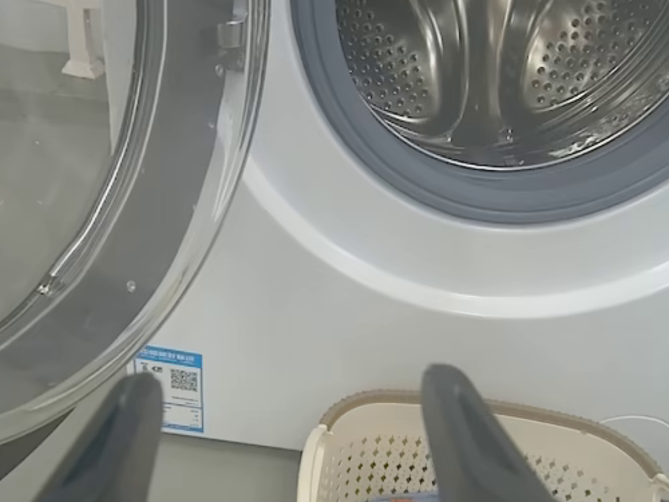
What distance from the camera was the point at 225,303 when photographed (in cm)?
55.4

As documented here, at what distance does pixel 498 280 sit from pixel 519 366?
0.270ft

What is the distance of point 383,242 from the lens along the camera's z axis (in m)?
0.527

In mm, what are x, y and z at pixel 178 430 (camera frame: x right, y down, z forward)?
(-156, 179, 649)

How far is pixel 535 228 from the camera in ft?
1.696

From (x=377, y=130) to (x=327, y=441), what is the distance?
245mm

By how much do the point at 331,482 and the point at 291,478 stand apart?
0.402 feet

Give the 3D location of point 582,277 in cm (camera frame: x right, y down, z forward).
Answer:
(19.5, 2.2, 53.3)

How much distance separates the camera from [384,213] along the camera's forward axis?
514mm

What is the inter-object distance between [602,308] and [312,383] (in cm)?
25.2

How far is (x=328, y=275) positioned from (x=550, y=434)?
0.240 meters

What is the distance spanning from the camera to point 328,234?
20.61 inches

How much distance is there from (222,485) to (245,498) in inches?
1.06

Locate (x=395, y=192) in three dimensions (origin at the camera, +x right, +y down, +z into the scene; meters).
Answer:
(0.045, -0.044, 0.506)

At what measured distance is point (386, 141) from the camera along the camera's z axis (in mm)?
499

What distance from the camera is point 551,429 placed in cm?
57.2

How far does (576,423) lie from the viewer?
564mm

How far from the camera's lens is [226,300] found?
55.2 centimetres
